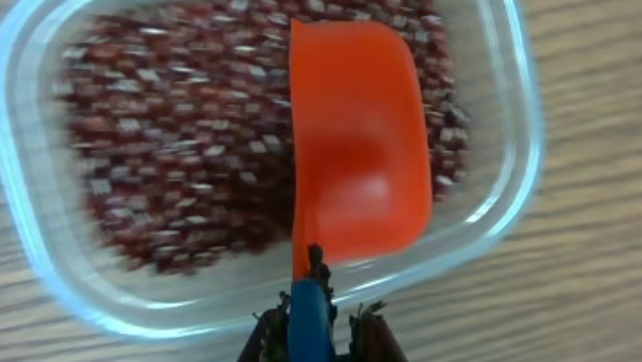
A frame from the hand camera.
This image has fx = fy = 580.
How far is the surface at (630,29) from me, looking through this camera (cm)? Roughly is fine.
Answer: The depth is 25 centimetres.
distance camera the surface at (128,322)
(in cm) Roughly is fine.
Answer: Roughly 17 centimetres from the viewpoint.
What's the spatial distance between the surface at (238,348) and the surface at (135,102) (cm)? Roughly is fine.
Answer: Just about 12 centimetres.
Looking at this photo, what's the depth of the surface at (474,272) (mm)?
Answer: That's 261 millimetres.
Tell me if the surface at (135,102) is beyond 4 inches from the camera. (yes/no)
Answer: yes
